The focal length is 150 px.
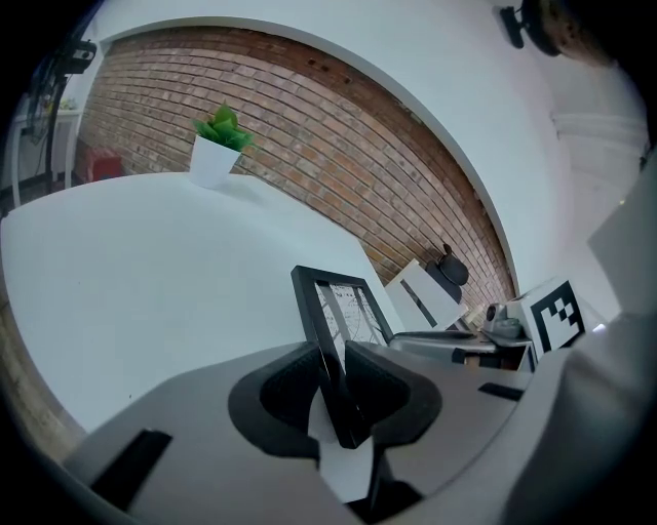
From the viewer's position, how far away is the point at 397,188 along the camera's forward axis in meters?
0.690

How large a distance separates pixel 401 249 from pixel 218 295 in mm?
904

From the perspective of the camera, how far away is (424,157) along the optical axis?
24.23 inches

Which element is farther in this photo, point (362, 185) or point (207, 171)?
point (362, 185)

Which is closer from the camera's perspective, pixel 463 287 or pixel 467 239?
pixel 467 239

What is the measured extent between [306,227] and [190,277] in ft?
1.141

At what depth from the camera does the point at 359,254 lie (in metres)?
0.543

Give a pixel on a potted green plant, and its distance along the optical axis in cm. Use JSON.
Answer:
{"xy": [219, 143], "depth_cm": 21.9}

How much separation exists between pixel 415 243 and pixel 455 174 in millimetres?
466

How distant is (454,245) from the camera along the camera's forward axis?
86.9 cm

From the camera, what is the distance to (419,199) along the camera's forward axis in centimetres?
72.0

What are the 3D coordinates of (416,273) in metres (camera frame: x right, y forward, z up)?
(0.395, 0.661, -0.041)

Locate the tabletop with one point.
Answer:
(154, 256)

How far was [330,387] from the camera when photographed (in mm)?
96

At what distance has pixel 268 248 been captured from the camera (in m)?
0.238

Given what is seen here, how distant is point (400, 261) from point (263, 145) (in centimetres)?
95.2

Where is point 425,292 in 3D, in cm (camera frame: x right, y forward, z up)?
(38.9, 57.2, -11.7)

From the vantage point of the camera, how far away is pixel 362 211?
738 millimetres

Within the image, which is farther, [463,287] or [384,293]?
[463,287]
